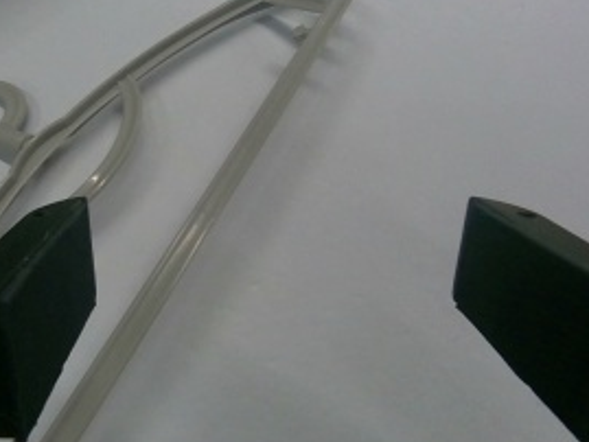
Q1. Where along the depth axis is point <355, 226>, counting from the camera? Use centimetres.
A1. approximately 21.3 cm

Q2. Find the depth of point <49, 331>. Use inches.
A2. approximately 2.9 in

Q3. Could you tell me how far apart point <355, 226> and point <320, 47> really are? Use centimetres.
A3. approximately 11.4 cm

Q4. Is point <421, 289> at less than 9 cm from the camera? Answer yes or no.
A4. no

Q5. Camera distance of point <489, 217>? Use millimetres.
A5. approximately 94 mm

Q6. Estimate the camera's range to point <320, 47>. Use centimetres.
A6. approximately 26.7 cm

